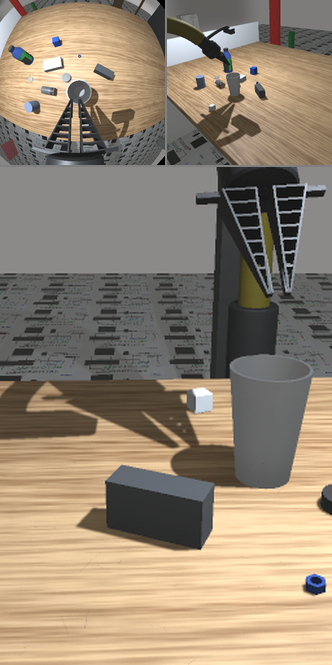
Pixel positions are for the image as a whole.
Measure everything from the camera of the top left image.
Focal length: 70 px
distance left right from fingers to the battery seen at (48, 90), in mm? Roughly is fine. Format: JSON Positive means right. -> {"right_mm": -109}
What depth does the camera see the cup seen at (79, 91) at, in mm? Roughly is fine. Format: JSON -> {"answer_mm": 302}
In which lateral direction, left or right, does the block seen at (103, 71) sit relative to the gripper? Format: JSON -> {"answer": "right"}
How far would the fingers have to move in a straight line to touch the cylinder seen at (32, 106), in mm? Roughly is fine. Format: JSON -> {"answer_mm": 217}
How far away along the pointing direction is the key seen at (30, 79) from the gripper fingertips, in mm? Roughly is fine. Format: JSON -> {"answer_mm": 181}
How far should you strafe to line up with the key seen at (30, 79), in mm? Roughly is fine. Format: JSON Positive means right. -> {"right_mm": -235}
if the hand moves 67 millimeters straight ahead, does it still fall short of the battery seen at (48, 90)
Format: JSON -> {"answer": true}
